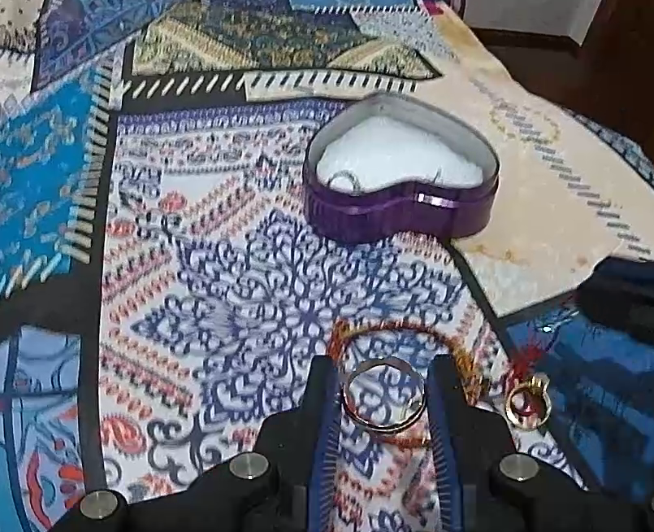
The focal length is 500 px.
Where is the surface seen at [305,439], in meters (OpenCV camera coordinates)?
(-0.005, 0.033, 0.092)

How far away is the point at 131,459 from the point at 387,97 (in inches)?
9.42

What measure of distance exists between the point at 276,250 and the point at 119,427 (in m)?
0.121

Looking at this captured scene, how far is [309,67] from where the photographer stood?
0.341 m

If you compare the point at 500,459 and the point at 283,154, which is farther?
the point at 283,154

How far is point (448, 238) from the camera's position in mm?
250

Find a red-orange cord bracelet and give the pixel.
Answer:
(426,329)

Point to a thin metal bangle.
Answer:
(383, 394)

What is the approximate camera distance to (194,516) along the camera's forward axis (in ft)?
0.230

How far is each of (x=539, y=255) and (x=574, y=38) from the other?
2239 millimetres

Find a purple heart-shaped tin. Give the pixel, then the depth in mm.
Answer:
(402, 189), 232 mm

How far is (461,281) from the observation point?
0.229 meters

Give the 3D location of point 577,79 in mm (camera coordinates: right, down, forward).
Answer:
(1066, -808, 1856)

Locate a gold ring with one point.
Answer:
[530, 403]

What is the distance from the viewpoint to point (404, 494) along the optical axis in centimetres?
15.8

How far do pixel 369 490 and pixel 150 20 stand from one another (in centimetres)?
41.0

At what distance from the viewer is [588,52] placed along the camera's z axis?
1868 mm

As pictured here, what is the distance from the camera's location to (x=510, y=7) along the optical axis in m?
1.734

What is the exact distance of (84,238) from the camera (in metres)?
0.205

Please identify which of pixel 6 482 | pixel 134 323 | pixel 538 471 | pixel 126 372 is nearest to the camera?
pixel 538 471

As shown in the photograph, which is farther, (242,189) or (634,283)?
(242,189)
